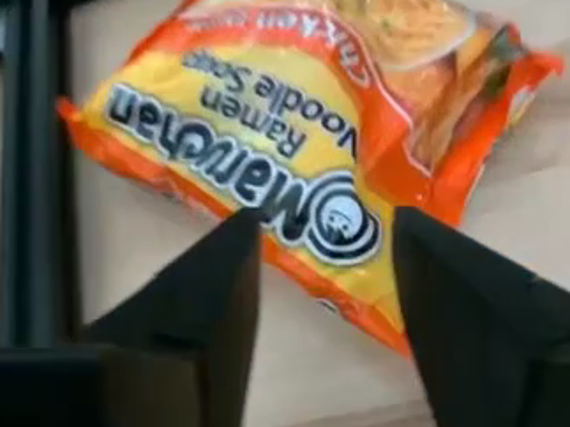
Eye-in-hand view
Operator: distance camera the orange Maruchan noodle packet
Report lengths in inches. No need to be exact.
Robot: 7
